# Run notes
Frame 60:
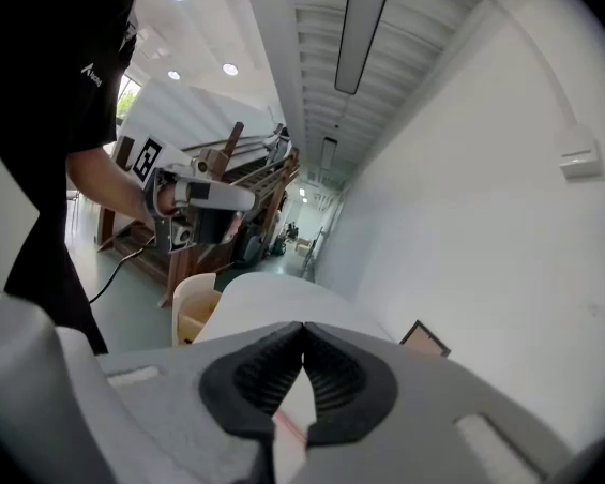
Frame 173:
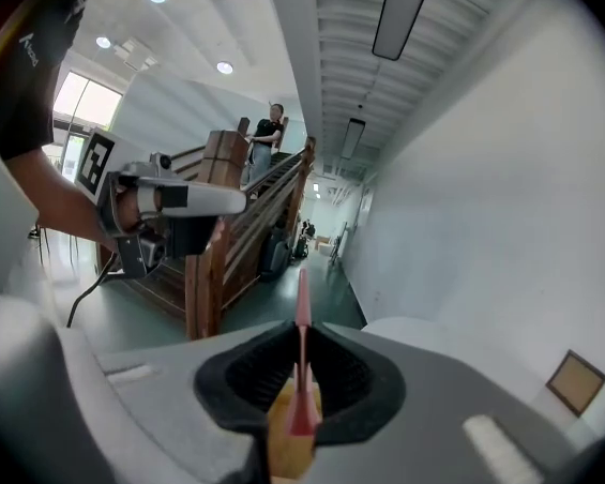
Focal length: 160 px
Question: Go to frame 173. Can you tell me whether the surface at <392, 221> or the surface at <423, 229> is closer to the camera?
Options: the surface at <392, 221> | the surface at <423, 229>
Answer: the surface at <423, 229>

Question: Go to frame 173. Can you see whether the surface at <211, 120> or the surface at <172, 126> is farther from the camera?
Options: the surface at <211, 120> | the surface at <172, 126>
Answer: the surface at <211, 120>

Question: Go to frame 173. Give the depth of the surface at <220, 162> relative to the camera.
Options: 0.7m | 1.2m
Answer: 0.7m

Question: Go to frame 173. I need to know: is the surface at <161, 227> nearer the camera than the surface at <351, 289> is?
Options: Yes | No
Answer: Yes

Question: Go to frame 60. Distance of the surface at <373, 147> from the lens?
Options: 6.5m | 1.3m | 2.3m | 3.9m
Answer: 2.3m

